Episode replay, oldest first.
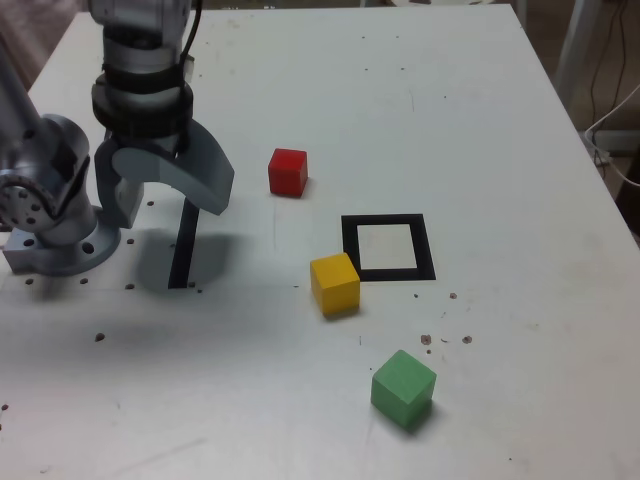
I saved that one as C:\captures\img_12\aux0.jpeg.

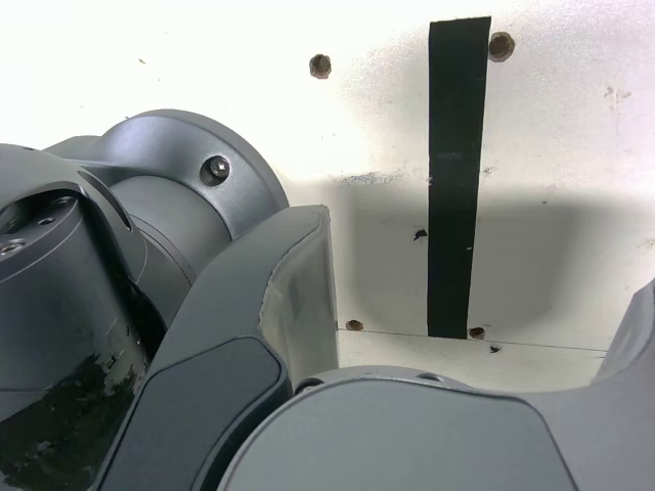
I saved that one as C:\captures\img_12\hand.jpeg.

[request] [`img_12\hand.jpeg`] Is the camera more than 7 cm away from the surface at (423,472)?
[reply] No
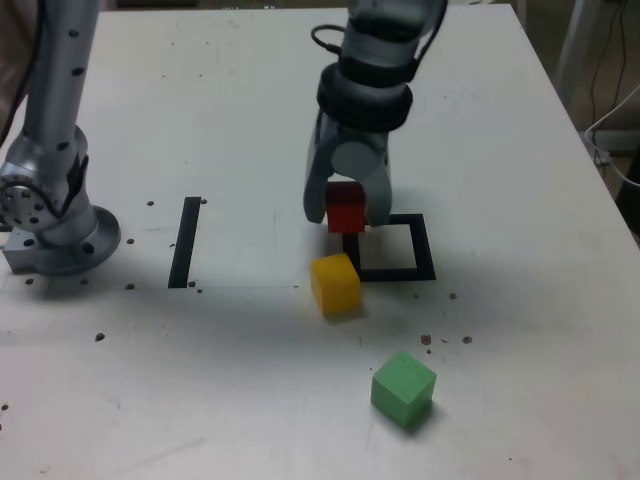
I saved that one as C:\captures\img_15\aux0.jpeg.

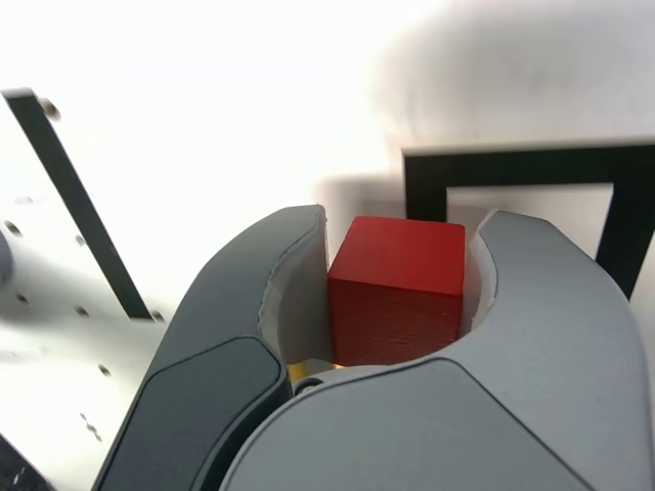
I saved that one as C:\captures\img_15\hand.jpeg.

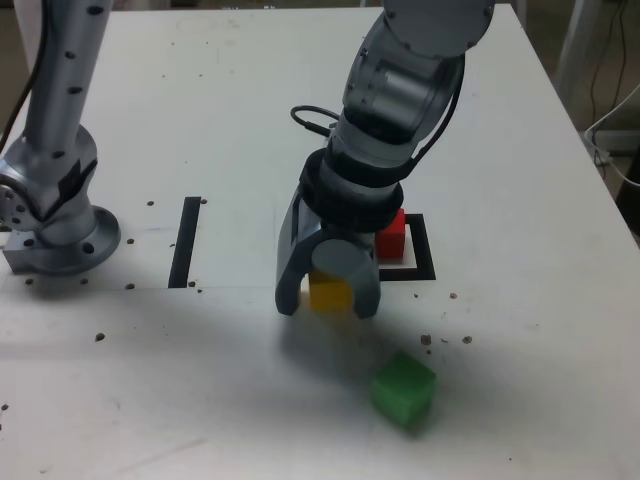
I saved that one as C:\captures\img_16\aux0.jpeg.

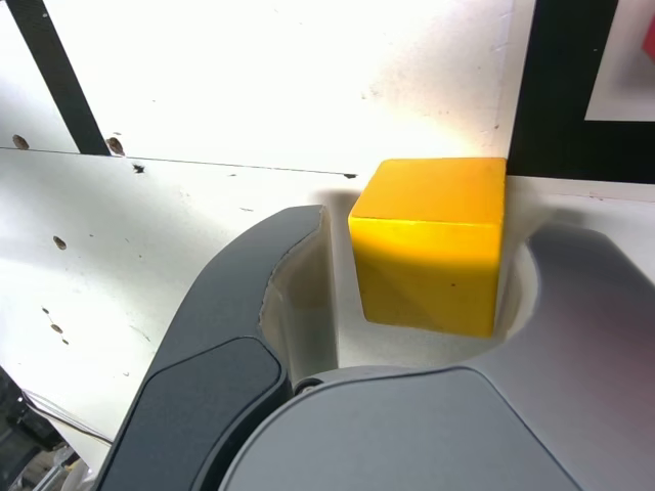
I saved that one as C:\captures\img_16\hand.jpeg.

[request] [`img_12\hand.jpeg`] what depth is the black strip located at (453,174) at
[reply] 16.5 cm
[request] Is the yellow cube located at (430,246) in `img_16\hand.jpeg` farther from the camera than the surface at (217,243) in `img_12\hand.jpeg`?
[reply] No
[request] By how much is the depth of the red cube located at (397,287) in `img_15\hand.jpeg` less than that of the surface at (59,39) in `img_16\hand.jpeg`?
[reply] 4.6 cm
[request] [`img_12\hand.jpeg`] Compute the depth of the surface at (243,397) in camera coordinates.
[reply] 6.5 cm
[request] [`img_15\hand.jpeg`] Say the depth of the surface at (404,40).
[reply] 14.1 cm
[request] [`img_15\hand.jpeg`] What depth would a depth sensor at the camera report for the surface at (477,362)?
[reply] 6.2 cm
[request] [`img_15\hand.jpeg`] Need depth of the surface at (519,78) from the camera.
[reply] 13.9 cm
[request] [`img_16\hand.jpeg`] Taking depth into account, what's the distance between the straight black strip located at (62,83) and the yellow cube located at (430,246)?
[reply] 17.0 cm
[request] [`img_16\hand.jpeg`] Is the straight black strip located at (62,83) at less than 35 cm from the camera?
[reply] Yes
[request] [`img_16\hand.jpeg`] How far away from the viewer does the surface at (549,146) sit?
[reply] 11.9 cm
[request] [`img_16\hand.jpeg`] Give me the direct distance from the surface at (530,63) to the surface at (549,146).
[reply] 2.5 cm
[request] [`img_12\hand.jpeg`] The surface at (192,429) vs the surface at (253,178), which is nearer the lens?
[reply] The surface at (192,429)
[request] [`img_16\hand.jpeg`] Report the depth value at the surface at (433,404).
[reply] 5.7 cm
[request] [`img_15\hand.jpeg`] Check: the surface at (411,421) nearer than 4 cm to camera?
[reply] No
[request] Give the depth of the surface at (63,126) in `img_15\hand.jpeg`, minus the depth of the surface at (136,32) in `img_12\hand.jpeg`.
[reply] 3.4 cm
